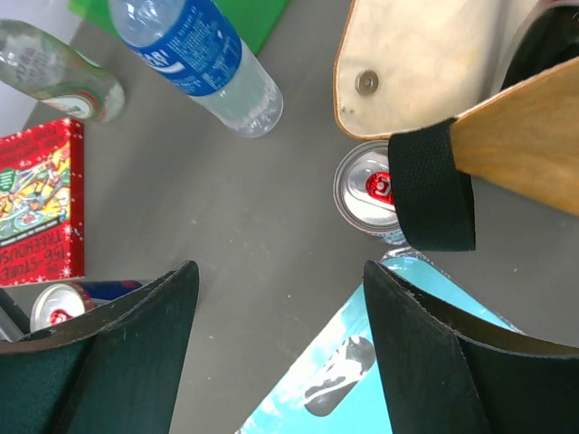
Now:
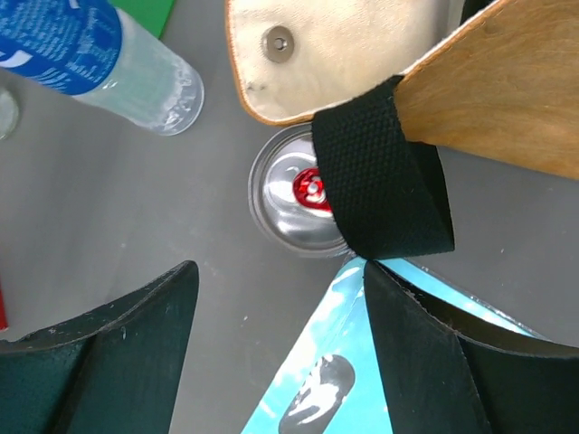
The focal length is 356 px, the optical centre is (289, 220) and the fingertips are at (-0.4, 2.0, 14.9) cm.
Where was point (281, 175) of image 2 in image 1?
[359, 174]
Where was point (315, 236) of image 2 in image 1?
[377, 220]
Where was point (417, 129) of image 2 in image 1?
[460, 159]
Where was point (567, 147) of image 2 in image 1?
[574, 189]
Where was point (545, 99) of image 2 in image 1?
[557, 149]
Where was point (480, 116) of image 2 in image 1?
[508, 155]
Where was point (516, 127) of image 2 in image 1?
[535, 167]
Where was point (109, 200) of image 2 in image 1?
[187, 182]
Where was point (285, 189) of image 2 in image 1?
[360, 184]
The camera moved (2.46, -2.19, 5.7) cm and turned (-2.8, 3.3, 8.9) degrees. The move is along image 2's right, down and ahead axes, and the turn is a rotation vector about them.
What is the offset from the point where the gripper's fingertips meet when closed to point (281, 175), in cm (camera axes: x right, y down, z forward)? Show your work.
In image 1: (359, 174)
Lens distortion: small
Without the rotation = (359, 174) rotated by (2.8, -3.3, -8.9) degrees = (329, 148)
Disparity in x = 329 - 281 = 48 px
Pixels from centre = 329 - 289 = 40 px
Depth = (focal length × move right - pixels from centre × move ahead) / disparity = (356 × 2.46 - 40 × 5.7) / 48 = (875.76 - 228) / 48 = 647.76 / 48 = 13.5 cm
Right of the camera = (x - centre x) × depth / focal length = (281 - 289) × 13.5 / 356 = -0.3 cm
Down from the camera = (y - centre y) × depth / focal length = (175 - 220) × 13.5 / 356 = -1.7 cm
From the fingertips = (right, down, depth) - fingertips = (-0.3, -1.7, 13.5) - (-0.4, 2.0, 14.9) = (0.1, -3.7, -1.4) cm
Between the fingers? no
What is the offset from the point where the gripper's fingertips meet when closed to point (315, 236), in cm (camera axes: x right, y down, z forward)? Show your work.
In image 1: (377, 220)
Lens distortion: small
Without the rotation = (377, 220) rotated by (2.8, -3.3, -8.9) degrees = (353, 191)
Disparity in y = 191 - 236 = -45 px
Pixels from centre = 191 - 220 = -29 px
Depth = (focal length × move down - pixels from centre × move ahead) / disparity = (356 × (-2.19) - (-29) × 5.7) / (-45) = (-779.64 - (-165.3)) / (-45) = -614.34 / (-45) = 13.7 cm
Right of the camera = (x - centre x) × depth / focal length = (315 - 289) × 13.7 / 356 = 1.0 cm
Down from the camera = (y - centre y) × depth / focal length = (236 - 220) × 13.7 / 356 = 0.6 cm
From the fingertips = (right, down, depth) - fingertips = (1.0, 0.6, 13.7) - (-0.4, 2.0, 14.9) = (1.4, -1.4, -1.2) cm
Between the fingers? no
